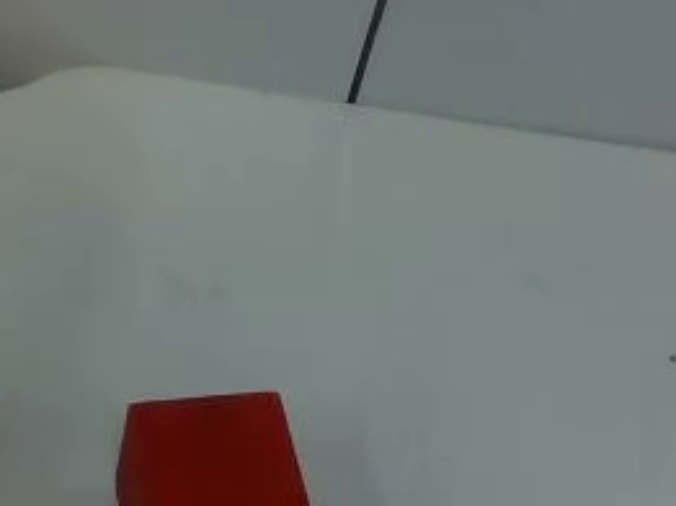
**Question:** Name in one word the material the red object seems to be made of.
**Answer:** Plastic

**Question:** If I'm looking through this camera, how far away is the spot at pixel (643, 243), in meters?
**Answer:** I'd say 0.653 metres.

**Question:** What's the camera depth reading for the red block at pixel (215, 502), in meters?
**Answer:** 0.471 metres from the camera.

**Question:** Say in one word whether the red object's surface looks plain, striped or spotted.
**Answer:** Plain

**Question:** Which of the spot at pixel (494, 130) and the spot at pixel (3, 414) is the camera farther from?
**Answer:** The spot at pixel (494, 130) is the farther one.

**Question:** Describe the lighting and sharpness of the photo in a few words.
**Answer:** Dim and slightly blurry

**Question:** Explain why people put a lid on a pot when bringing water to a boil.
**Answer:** A lid traps heat and steam, so the water boils sooner.

